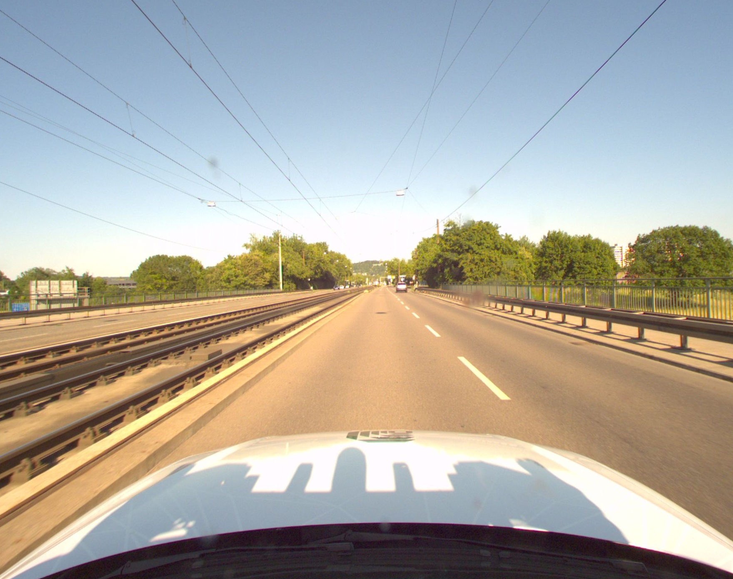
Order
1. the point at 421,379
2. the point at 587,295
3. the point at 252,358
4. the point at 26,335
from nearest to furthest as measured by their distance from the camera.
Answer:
the point at 421,379 → the point at 252,358 → the point at 26,335 → the point at 587,295

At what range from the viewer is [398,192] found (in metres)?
28.3

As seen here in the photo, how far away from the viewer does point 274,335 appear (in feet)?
36.4

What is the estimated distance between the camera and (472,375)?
666cm

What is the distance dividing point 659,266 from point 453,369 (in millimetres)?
82207

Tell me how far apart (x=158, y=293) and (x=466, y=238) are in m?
40.9

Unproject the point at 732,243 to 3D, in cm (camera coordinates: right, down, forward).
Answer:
(6108, -752, 6593)

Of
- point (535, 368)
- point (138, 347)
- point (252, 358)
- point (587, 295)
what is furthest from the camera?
point (587, 295)

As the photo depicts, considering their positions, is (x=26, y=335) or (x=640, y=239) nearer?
(x=26, y=335)

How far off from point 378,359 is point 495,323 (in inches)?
298

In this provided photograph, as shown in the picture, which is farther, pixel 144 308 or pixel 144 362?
pixel 144 308

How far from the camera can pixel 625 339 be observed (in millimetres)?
9491

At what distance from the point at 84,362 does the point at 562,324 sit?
492 inches

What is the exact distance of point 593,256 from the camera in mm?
75639

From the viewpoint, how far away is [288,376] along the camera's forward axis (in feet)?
22.1

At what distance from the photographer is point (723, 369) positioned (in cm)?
631

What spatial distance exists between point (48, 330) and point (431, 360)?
629 inches

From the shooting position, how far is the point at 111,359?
7.96 metres

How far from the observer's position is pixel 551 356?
8.05 m

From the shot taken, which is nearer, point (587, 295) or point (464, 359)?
point (464, 359)

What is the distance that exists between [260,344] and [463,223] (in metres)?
56.0

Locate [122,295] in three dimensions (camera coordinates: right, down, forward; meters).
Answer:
(-18.65, 0.43, 31.41)

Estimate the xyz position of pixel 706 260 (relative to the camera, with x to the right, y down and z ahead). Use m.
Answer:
(56.10, -4.83, 65.27)
